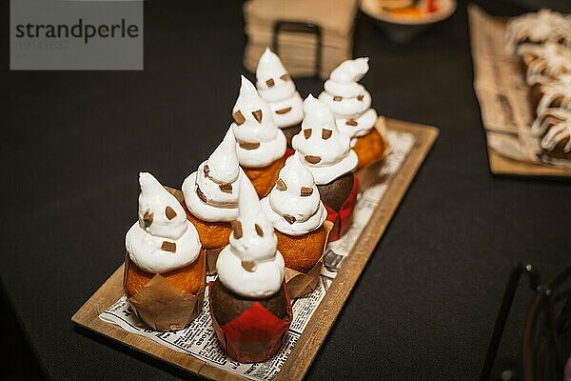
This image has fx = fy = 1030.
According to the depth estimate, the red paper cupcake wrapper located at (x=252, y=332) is 75cm from the camera.
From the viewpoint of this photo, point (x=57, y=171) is 102cm away.
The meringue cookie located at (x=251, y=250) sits 73cm from the camera.
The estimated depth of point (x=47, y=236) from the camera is 93cm.
